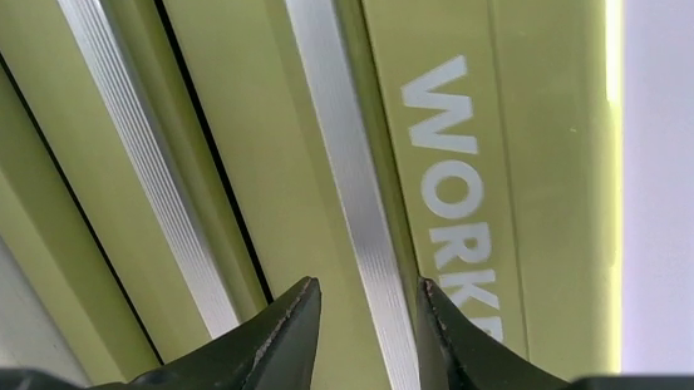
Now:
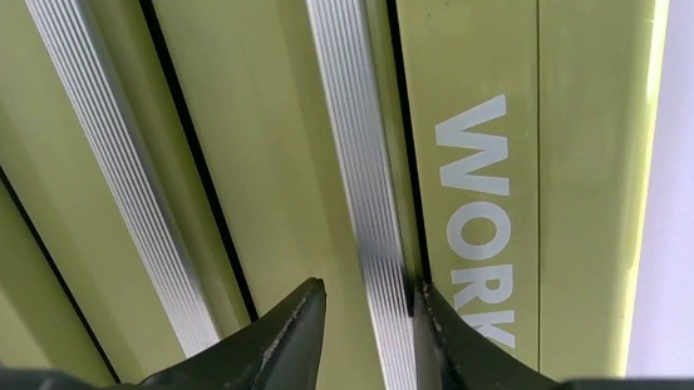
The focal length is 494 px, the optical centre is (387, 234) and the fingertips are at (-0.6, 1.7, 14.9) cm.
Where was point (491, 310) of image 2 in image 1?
[471, 269]
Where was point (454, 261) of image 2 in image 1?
[432, 219]
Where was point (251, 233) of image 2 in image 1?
[255, 201]
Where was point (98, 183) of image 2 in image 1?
[123, 155]
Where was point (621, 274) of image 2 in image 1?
[598, 232]
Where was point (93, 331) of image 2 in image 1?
[130, 299]
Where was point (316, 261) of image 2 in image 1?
[312, 232]
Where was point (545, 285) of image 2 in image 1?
[521, 244]
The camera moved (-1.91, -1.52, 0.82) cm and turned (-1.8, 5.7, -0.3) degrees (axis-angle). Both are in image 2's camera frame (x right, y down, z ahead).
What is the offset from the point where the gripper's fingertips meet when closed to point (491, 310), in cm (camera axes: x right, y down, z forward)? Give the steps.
Match in image 1: (471, 269)
Lens distortion: small
Without the rotation = (471, 269) rotated by (1.8, -5.7, 0.3) degrees = (421, 253)
Parallax in x = 421 - 491 = -70 px
Pixels from centre = 421 - 387 = 34 px
Depth = (focal length * move right - pixels from centre * move ahead) / parallax = (494 * (-1.91) - 34 * 0.82) / (-70) = (-943.54 - 27.88) / (-70) = -971.42 / (-70) = 13.9 cm
Right of the camera = (x - centre x) * depth / focal length = (491 - 387) * 13.9 / 494 = 2.9 cm
Down from the camera = (y - centre y) * depth / focal length = (310 - 234) * 13.9 / 494 = 2.1 cm
Offset = (right, down, depth) - fingertips = (2.9, 2.1, 13.9) - (-0.6, 1.7, 14.9) = (3.5, 0.4, -1.0) cm
If I closed now, would that point be between the fingertips? maybe
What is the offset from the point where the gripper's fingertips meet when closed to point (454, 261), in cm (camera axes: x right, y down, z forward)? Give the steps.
Match in image 1: (432, 219)
Lens distortion: small
Without the rotation = (432, 219) rotated by (1.8, -5.7, 0.3) degrees = (383, 204)
Parallax in x = 383 - 454 = -71 px
Pixels from centre = 383 - 387 = -4 px
Depth = (focal length * move right - pixels from centre * move ahead) / parallax = (494 * (-1.91) - (-4) * 0.82) / (-71) = (-943.54 - (-3.28)) / (-71) = -940.26 / (-71) = 13.2 cm
Right of the camera = (x - centre x) * depth / focal length = (454 - 387) * 13.2 / 494 = 1.8 cm
Down from the camera = (y - centre y) * depth / focal length = (261 - 234) * 13.2 / 494 = 0.7 cm
Offset = (right, down, depth) - fingertips = (1.8, 0.7, 13.2) - (-0.6, 1.7, 14.9) = (2.4, -1.0, -1.7) cm
If I closed now, would that point be between the fingertips? no
